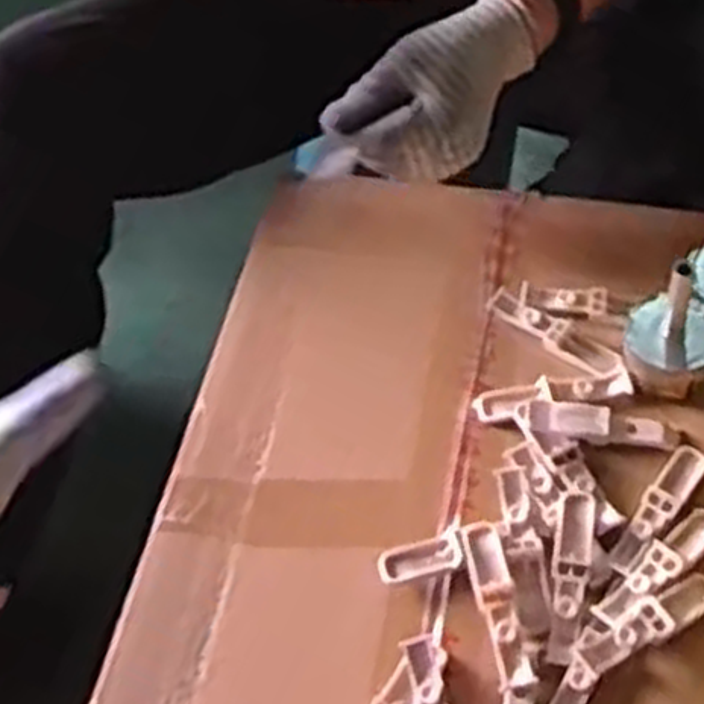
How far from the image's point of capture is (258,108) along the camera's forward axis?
1.12 m

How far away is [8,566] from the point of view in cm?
109.1

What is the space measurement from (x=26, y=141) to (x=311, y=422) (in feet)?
1.12

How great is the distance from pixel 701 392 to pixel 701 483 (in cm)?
6.9

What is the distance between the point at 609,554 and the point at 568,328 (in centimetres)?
18.3

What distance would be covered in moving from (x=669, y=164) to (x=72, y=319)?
506mm

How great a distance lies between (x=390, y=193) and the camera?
95.3cm

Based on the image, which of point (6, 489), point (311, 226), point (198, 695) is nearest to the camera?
point (6, 489)

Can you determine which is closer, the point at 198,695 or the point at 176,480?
the point at 198,695

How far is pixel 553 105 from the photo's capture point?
5.135 ft

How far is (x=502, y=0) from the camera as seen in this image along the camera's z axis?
2.785 ft

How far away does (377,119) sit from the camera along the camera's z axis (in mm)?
837

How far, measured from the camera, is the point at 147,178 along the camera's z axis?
1.06 meters

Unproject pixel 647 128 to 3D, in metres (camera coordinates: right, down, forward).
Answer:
(0.226, -0.171, 0.899)

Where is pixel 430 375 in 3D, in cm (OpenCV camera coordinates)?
(5.6, 1.6, 86.2)

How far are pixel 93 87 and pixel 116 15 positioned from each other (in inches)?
2.40

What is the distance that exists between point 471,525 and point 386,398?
0.413 feet

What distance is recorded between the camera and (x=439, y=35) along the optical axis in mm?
841

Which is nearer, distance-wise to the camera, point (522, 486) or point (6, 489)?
point (6, 489)

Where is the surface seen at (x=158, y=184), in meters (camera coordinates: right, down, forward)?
(-0.166, -0.148, 1.079)

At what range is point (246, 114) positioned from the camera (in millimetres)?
1112

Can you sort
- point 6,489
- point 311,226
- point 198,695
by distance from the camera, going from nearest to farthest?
point 6,489
point 198,695
point 311,226
